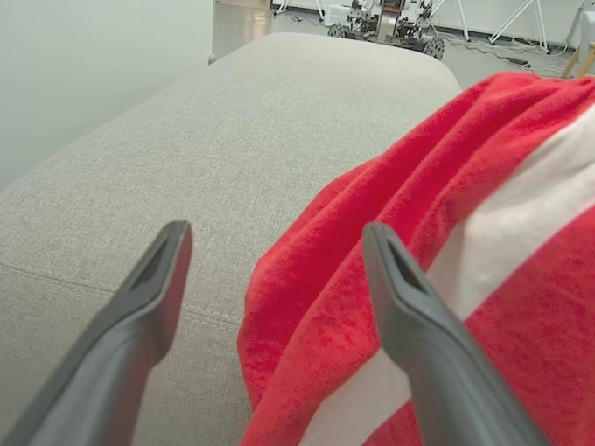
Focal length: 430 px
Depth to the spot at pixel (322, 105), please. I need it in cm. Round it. 59 centimeters
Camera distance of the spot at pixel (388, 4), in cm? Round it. 218 centimeters
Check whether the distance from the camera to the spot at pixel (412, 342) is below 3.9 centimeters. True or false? False
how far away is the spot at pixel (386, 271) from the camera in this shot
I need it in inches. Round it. 4 inches
